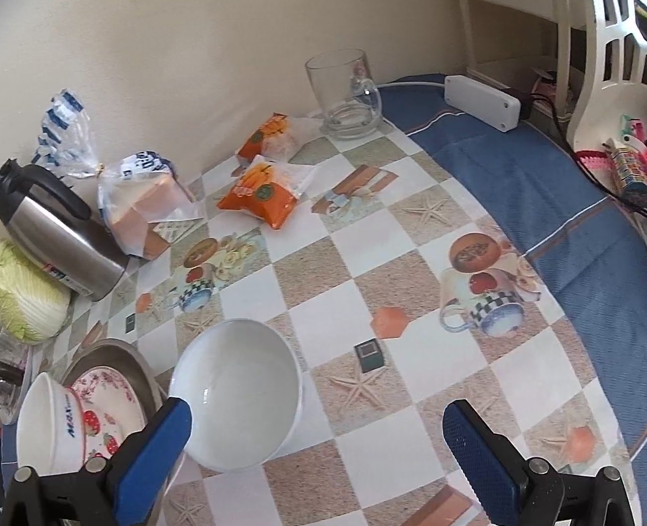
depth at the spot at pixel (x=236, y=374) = 23.2 cm
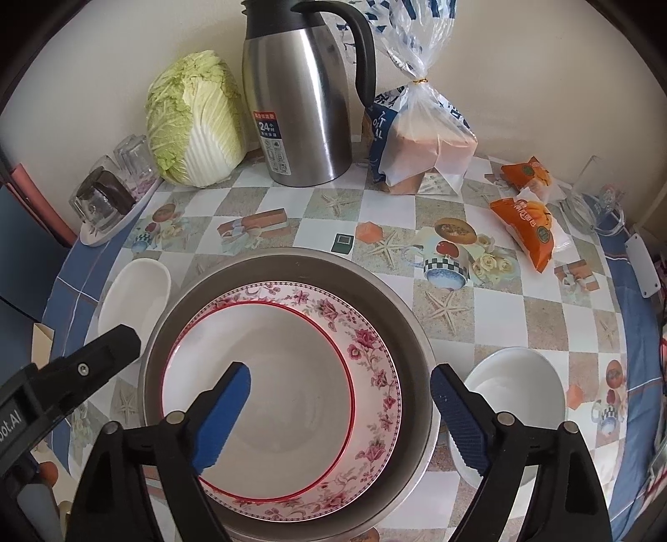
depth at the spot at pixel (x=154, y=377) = 16.2 cm
